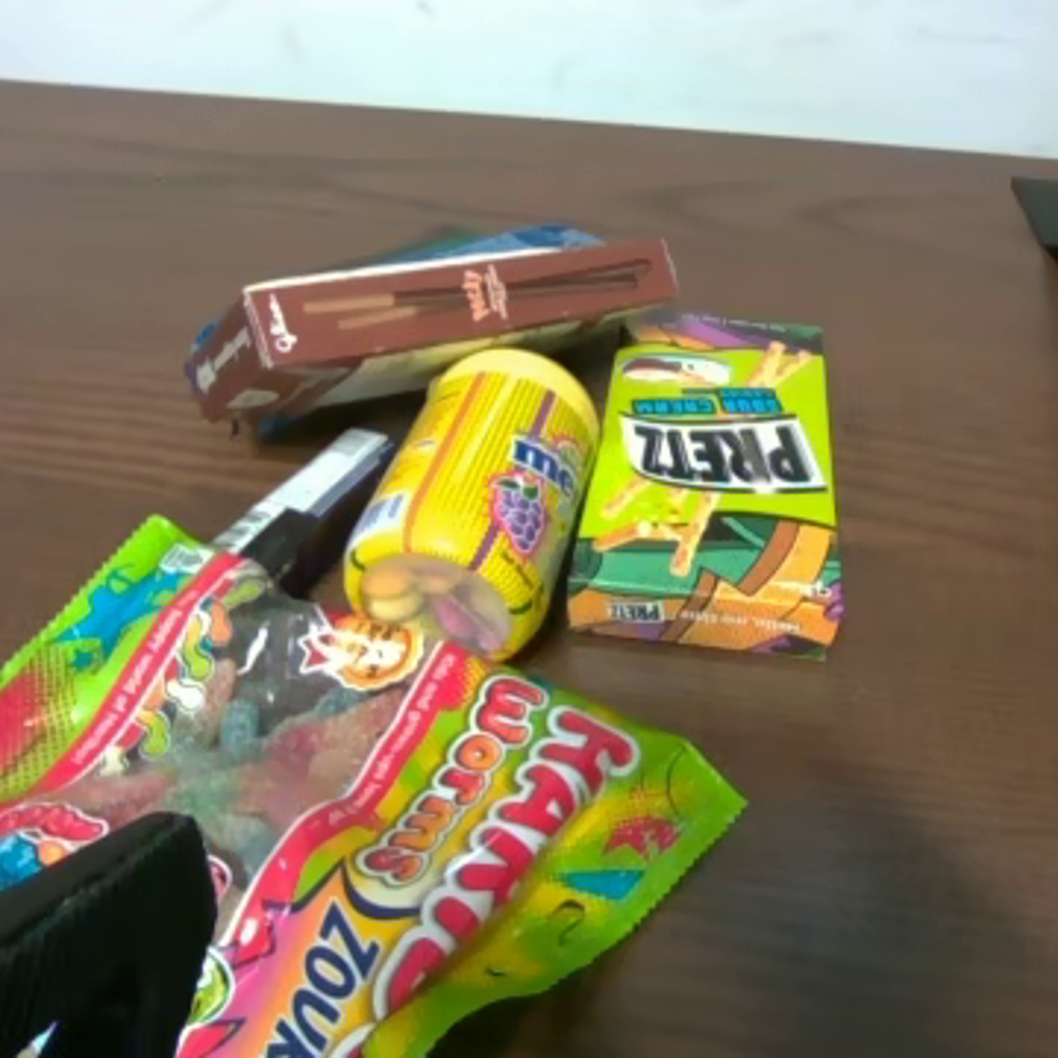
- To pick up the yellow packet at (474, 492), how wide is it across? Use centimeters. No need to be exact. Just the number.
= 5
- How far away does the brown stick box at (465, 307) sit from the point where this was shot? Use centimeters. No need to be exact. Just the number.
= 29
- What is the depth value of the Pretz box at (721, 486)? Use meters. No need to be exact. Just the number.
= 0.30
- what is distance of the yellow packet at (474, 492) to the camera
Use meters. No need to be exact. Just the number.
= 0.25
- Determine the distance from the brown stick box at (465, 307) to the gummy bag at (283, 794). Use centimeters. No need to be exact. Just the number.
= 15
